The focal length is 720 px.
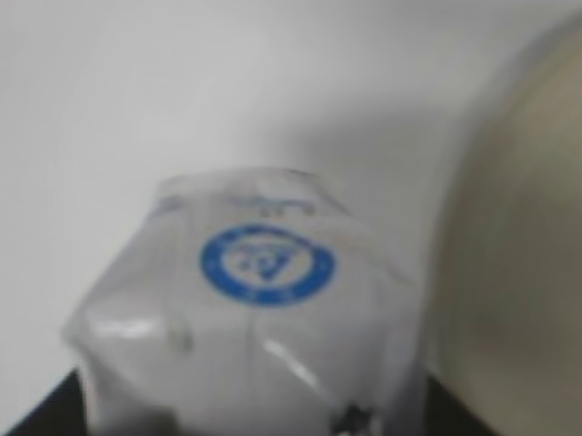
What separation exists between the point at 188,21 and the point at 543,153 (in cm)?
12.3

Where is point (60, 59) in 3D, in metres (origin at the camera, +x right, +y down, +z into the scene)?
(-0.081, -0.056, 0.248)

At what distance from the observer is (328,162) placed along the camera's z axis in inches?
9.45

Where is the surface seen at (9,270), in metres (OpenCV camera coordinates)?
(-0.100, 0.019, 0.251)

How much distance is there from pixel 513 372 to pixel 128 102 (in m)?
0.153

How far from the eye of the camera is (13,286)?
0.251 m

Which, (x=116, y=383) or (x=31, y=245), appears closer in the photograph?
(x=116, y=383)

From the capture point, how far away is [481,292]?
0.234 m

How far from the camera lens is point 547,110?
0.231 meters

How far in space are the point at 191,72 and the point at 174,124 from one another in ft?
0.061

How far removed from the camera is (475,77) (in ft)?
0.768

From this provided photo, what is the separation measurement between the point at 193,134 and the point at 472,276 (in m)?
0.102

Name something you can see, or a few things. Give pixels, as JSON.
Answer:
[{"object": "milk", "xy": [253, 354]}]

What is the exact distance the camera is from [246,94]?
242mm

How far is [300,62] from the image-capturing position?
0.239 metres

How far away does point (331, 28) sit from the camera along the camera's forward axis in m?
0.238

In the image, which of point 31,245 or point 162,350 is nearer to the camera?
point 162,350
